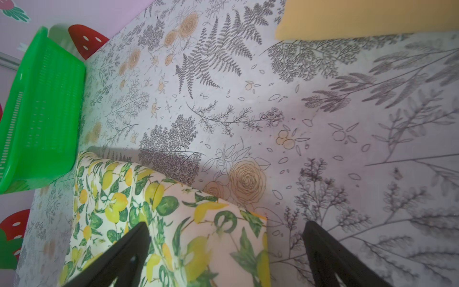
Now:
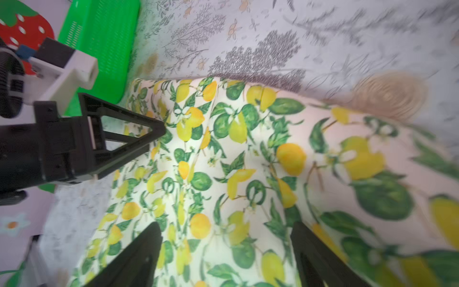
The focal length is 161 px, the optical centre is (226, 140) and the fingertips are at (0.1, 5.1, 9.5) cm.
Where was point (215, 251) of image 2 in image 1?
out of view
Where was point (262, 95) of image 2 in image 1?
[155, 194]
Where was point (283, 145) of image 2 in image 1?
[163, 244]
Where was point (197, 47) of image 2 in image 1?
[130, 121]
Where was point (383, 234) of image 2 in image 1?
out of view
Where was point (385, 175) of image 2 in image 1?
[204, 276]
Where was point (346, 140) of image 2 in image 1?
[192, 241]
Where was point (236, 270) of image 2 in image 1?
out of view
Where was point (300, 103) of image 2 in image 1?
[177, 201]
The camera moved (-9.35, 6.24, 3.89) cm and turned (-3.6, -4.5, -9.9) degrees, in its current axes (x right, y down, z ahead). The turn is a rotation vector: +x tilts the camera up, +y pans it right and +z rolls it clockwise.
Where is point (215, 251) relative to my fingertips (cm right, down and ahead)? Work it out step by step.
Same point in image 1: out of view, so can't triangulate
Depth by eye ≈ 14.4 cm
Right of the camera ≈ -0.9 cm
Down from the camera ≈ 9.3 cm
From the fingertips = (right, down, depth) − fingertips = (-0.9, 9.3, 14.4) − (0.1, 5.1, 9.5) = (-1.0, 4.2, 4.9) cm
Would closing now pinch that exact spot? no
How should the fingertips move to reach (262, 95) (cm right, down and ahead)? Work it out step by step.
Same point in image 1: (155, 194)
Lens distortion: small
With the camera's turn undone = (155, 194) rotated by (3.6, 4.5, 9.9) degrees = (164, 170)
Shift in x = 164 − 262 = -98 px
Pixels from centre = 164 − 226 = -62 px
Depth = (focal length × move right − pixels from centre × move ahead) / shift = (161 × (-9.35) − (-62) × 3.89) / (-98) = (-1505.35 − (-241.18)) / (-98) = -1264.17 / (-98) = 12.9 cm
Right of the camera ≈ 2.9 cm
Down from the camera ≈ -3.4 cm
From the fingertips = (right, down, depth) − fingertips = (2.9, -3.4, 12.9) − (0.1, 5.1, 9.5) = (2.8, -8.5, 3.4) cm
Would closing now pinch that exact spot? no
